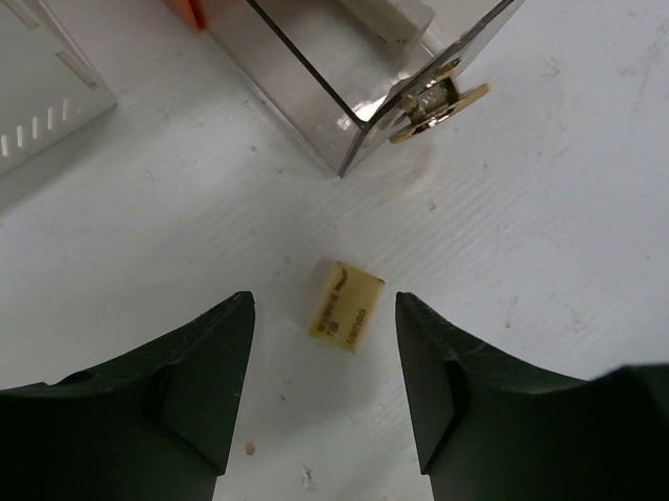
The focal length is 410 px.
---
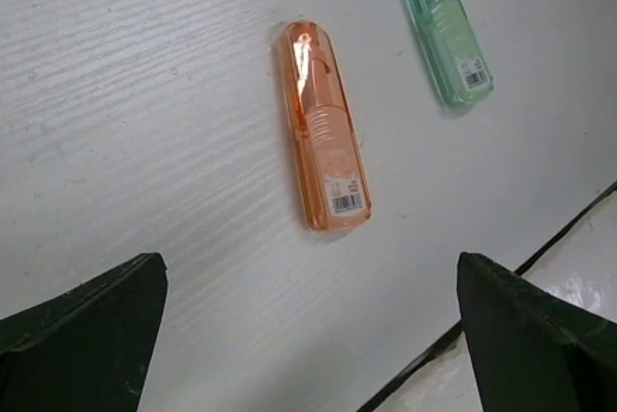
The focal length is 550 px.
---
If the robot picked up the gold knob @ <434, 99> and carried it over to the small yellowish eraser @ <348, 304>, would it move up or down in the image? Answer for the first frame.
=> Down.
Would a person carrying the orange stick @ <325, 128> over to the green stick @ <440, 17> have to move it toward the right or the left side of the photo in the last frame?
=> Right.
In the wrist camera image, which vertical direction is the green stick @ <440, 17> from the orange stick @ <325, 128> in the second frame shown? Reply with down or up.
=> Up.
